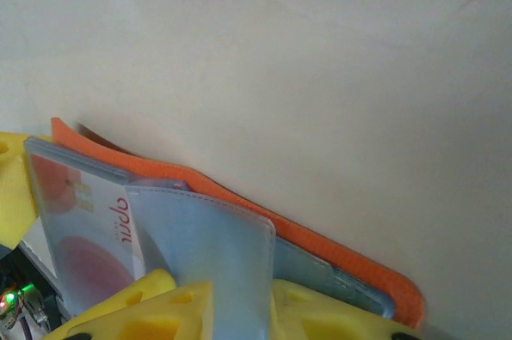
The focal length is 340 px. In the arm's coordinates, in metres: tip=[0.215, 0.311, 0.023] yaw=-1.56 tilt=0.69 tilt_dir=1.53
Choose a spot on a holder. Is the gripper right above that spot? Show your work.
Holder: pixel (340, 262)
Where the gripper would land: (245, 291)
Offset right in the picture ~ 0.022 m
Offset up in the picture ~ 0.019 m
Picture right, in the arm's axes = (cos(yaw), sin(yaw)) = (cos(-1.56), sin(-1.56)) = (0.011, -1.000)
Picture up, in the arm's axes = (-sin(yaw), cos(yaw)) = (1.000, 0.011)
Move = offset right * picture right + offset up * picture up = 0.022 * (0.011, -1.000) + 0.019 * (1.000, 0.011) = (0.019, -0.022) m
Goal = tip + move = (0.215, 0.311) + (0.019, -0.022) = (0.234, 0.289) m
Length of the move = sqrt(0.019**2 + (-0.022)**2) = 0.029 m
Lined up (within 0.02 m)? 0.029 >= 0.02, so no
